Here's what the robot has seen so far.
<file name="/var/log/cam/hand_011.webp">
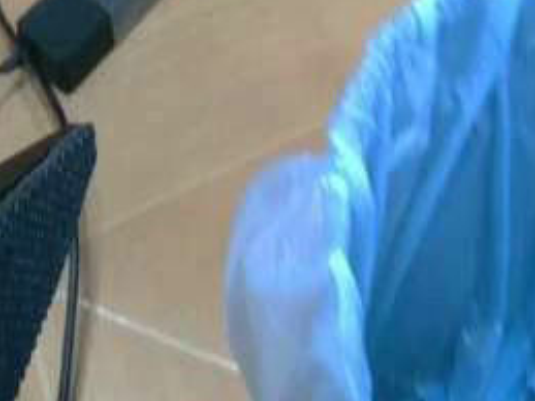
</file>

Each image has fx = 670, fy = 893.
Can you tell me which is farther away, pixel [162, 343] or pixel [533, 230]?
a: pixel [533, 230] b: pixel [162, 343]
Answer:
b
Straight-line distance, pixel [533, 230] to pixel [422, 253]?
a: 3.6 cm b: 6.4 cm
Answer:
b
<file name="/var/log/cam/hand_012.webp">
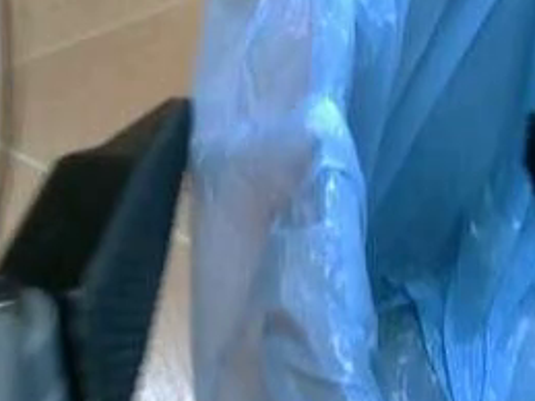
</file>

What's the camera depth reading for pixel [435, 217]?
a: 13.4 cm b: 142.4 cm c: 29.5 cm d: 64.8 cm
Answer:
c
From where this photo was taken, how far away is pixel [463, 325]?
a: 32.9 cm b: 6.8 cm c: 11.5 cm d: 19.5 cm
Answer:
a
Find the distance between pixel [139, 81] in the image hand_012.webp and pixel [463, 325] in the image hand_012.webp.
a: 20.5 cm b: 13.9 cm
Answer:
a
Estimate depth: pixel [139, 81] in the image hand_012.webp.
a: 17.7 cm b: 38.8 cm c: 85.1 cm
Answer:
b
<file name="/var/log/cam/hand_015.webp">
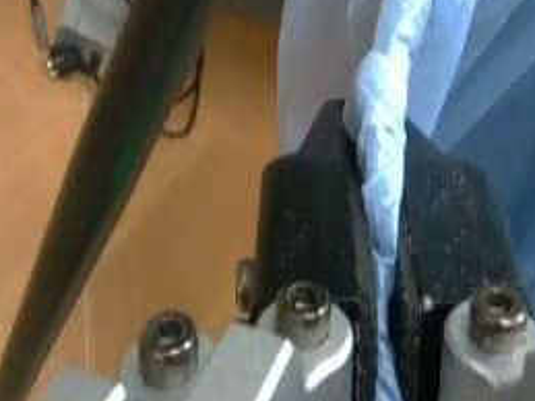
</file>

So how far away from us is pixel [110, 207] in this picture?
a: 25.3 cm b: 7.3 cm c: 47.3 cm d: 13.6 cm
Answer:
c
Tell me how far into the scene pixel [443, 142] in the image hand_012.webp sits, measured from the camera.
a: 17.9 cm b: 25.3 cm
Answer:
b
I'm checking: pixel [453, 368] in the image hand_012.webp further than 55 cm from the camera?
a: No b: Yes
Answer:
a
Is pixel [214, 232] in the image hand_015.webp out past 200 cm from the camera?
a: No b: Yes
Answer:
a
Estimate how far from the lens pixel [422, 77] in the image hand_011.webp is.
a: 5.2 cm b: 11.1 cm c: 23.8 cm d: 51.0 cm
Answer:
c
